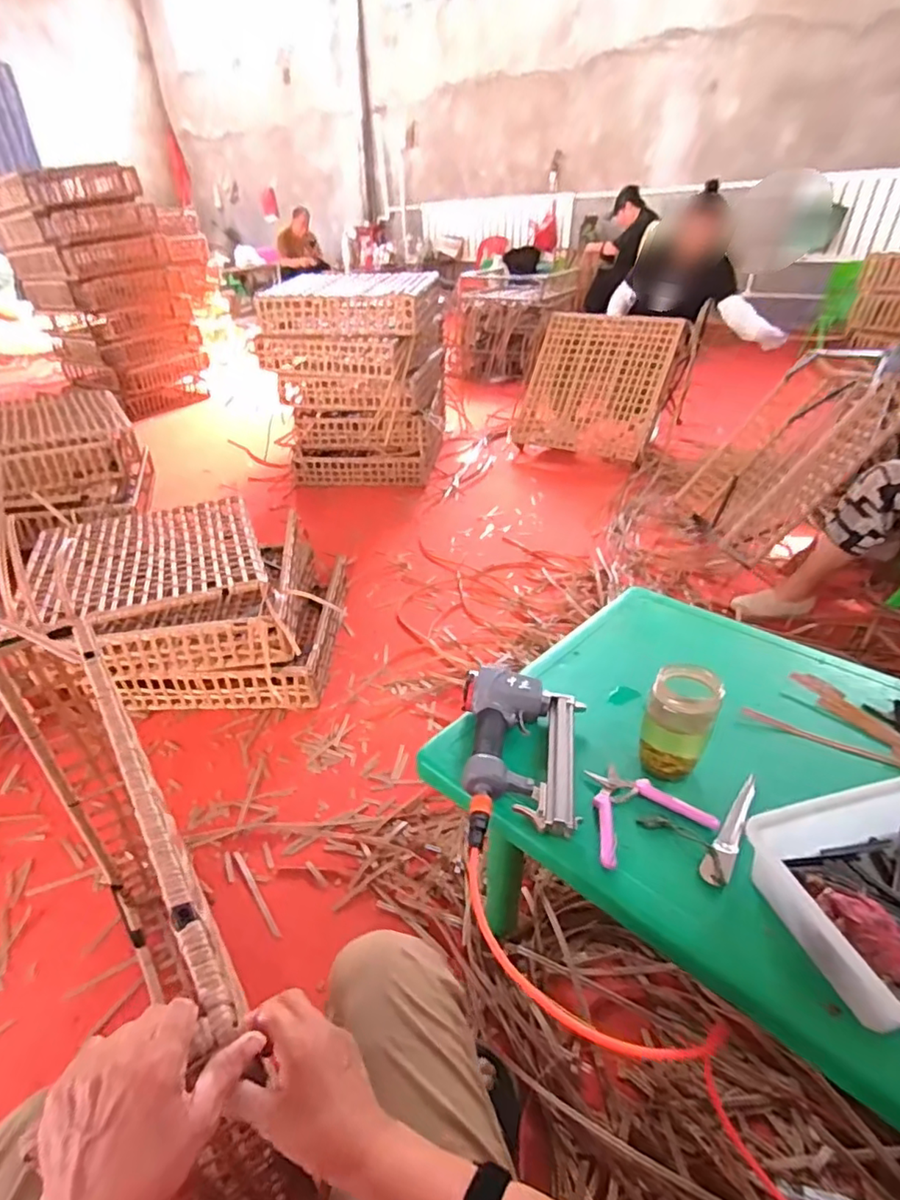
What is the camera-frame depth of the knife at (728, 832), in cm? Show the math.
Opposite edges: (751, 774), (714, 887)
Actual size across the line of sight ≈ 13.7 cm
Size in the image = √((751 − 714)² + (887 − 774)²) = 119 px
Focal length ≈ 580 px
Distance = focal length × actual size ÷ size in the image = 580 × 13.7 ÷ 119 = 66.8 cm
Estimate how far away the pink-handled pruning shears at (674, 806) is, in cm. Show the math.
Opposite edges: (596, 821), (719, 821)
Actual size across the line of sight ≈ 14.7 cm
Size in the image = 719 − 596 = 123 px
Distance = focal length × actual size ÷ size in the image = 580 × 14.7 ÷ 123 = 69.3 cm
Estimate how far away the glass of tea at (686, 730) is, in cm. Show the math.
Opposite edges: (697, 667), (654, 779)
Actual size across the line of sight ≈ 14.7 cm
Size in the image = √((697 − 654)² + (779 − 667)²) = 120 px
Distance = focal length × actual size ÷ size in the image = 580 × 14.7 ÷ 120 = 71.0 cm
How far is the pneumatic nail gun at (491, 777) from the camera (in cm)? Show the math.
Opposite edges: (537, 680), (538, 830)
Actual size across the line of sight ≈ 19.6 cm
Size in the image = √((538 − 537)² + (830 − 680)²) = 150 px
Distance = focal length × actual size ÷ size in the image = 580 × 19.6 ÷ 150 = 75.8 cm
